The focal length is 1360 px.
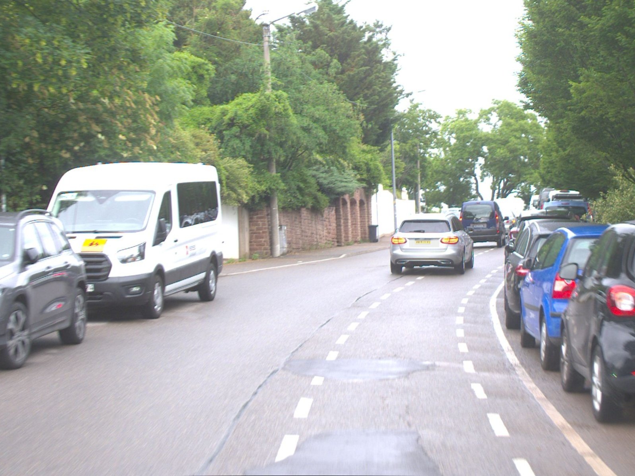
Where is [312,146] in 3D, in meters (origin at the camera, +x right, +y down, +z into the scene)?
(-0.20, -3.51, 52.42)

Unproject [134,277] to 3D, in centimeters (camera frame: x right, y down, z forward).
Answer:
(-273, 58, 2028)

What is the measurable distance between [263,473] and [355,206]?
190 ft

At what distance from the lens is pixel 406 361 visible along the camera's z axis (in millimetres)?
15074

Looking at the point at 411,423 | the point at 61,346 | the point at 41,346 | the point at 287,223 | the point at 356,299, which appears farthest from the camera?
the point at 287,223

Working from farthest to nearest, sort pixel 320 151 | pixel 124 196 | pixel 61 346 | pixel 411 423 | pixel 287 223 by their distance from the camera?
pixel 320 151
pixel 287 223
pixel 124 196
pixel 61 346
pixel 411 423

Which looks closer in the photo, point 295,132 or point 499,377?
point 499,377

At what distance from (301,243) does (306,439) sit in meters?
42.9

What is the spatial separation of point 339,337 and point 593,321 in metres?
6.93

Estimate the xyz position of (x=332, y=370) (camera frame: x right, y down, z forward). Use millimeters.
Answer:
(156, 1367, 14140)

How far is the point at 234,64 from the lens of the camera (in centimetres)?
5718

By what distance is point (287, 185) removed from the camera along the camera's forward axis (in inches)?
1927

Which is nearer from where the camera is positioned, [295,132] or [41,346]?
[41,346]

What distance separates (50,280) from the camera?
49.2 feet

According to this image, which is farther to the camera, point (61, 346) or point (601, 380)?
point (61, 346)

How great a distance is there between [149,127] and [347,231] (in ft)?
105

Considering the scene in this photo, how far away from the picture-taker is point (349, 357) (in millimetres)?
15287

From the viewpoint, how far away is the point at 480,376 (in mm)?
13521

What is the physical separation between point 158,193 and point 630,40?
25.1 feet

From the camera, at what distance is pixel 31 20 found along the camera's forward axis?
2782 centimetres

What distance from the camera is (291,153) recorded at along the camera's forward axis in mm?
49217

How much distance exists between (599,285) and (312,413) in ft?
8.55

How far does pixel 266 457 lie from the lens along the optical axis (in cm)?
908
